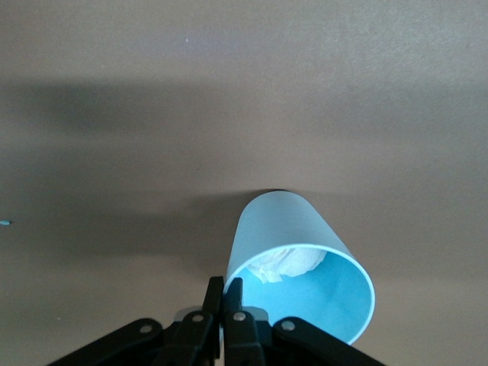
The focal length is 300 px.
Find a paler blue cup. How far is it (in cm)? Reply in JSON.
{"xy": [332, 296], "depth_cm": 16.8}
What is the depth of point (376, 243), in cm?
22.0
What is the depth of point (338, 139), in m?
0.192
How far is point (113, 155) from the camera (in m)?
0.196
